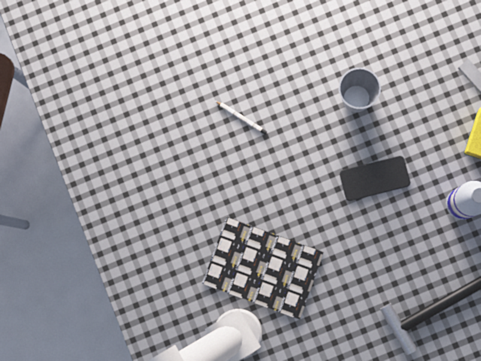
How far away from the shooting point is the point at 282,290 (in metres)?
1.90

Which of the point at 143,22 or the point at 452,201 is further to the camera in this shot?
the point at 143,22

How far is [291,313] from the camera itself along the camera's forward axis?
1.89 metres

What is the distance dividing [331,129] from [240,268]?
36.6cm

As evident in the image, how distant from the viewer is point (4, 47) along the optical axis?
2691 mm

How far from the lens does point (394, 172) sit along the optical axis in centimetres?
191.0

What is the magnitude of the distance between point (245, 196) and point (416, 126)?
1.333 ft

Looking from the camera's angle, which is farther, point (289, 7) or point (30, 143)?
point (30, 143)

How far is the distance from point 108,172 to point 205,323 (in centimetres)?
39.8

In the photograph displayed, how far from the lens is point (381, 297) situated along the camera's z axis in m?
1.89

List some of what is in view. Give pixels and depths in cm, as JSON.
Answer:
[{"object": "cup", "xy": [359, 89], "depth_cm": 194.0}, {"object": "book", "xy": [263, 268], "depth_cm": 190.4}]

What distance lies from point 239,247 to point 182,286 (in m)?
0.15

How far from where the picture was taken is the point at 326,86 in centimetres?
195.0

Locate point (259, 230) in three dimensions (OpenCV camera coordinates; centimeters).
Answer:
(4.2, 10.9, 191.4)

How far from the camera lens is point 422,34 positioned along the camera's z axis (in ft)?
6.39

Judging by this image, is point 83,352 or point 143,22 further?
point 83,352

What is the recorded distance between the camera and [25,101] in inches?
105.01

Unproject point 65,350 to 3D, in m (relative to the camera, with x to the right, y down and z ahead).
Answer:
(-0.512, 0.499, 2.573)
